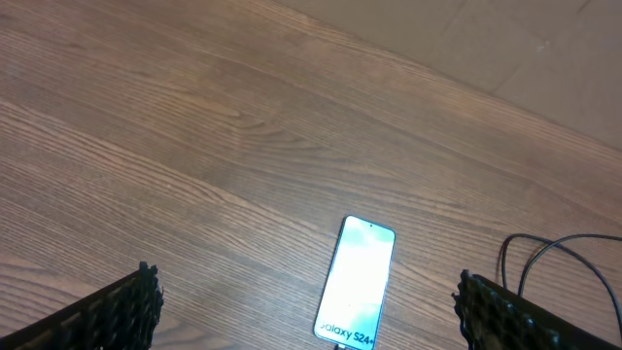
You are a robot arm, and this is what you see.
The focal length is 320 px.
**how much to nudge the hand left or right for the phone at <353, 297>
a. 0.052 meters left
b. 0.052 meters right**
b. 0.052 meters right

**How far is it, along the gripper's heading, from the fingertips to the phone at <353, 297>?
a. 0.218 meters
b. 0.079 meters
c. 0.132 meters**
a. 0.218 meters

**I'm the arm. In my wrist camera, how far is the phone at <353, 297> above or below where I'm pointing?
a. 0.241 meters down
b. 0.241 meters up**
a. 0.241 meters down

